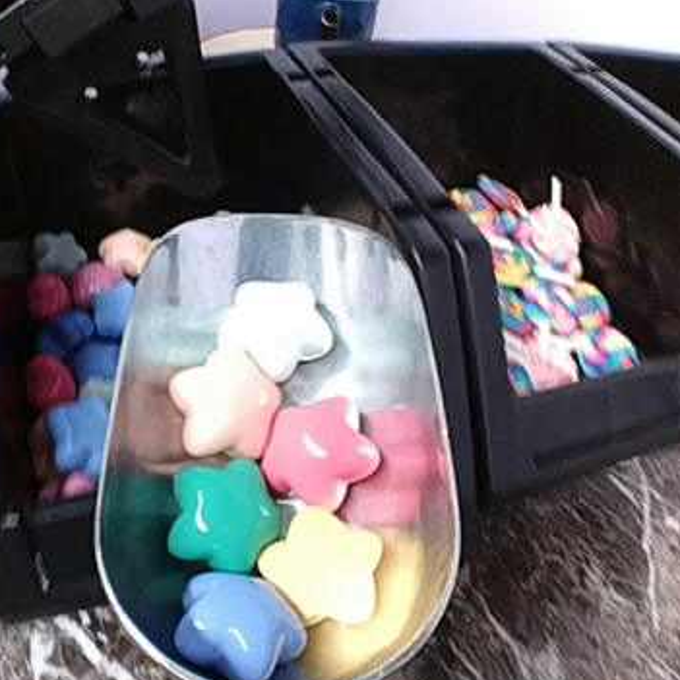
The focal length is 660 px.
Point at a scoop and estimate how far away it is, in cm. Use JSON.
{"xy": [378, 363], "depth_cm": 13.4}
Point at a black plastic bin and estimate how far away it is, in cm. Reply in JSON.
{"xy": [448, 115], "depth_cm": 26.1}
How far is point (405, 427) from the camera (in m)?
0.12
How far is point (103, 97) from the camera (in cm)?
21.1
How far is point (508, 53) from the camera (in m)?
0.25
